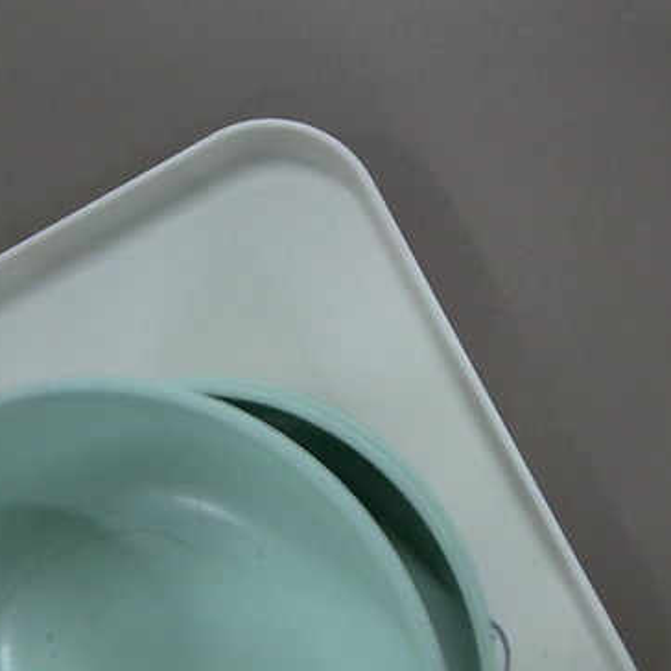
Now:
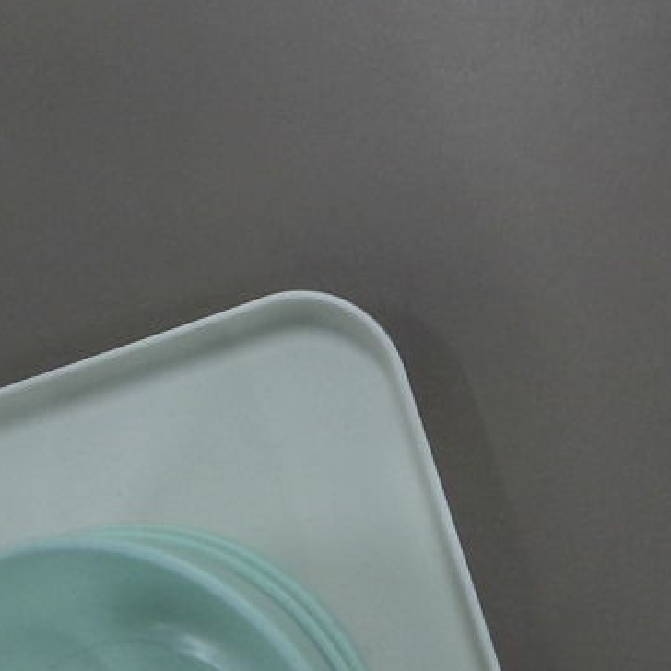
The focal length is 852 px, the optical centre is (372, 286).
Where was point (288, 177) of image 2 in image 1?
[215, 10]
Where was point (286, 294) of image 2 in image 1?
[241, 124]
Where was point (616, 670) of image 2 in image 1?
[642, 452]
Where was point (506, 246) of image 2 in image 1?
[459, 40]
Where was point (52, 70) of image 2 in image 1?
out of view
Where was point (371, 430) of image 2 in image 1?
[351, 258]
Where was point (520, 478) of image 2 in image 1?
[514, 279]
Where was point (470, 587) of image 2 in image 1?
[480, 394]
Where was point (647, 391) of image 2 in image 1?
[631, 165]
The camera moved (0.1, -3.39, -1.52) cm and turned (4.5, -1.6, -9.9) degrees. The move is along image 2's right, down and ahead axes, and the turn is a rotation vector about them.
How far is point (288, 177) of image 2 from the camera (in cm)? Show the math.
In image 1: (215, 10)
Lens distortion: small
Corrected for the turn = (215, 10) rotated by (-4.5, 1.6, 9.9) degrees = (285, 63)
Disparity in y = 63 - 177 = -114 px
Pixels from centre = 63 - 286 = -223 px
Depth = (focal length · move down - pixels from centre · move ahead) / disparity = (852 · (-3.39) - (-223) · (-1.52)) / (-114) = (-2888.28 - 338.96) / (-114) = -3227.24 / (-114) = 28.3 cm
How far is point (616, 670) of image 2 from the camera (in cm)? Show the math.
In image 1: (642, 452)
Lens distortion: small
Corrected for the turn = (642, 452) rotated by (-4.5, 1.6, 9.9) degrees = (635, 572)
Disparity in y = 572 - 670 = -98 px
Pixels from centre = 572 - 286 = 286 px
Depth = (focal length · move down - pixels from centre · move ahead) / disparity = (852 · (-3.39) - 286 · (-1.52)) / (-98) = (-2888.28 - (-434.72)) / (-98) = -2453.56 / (-98) = 25.0 cm
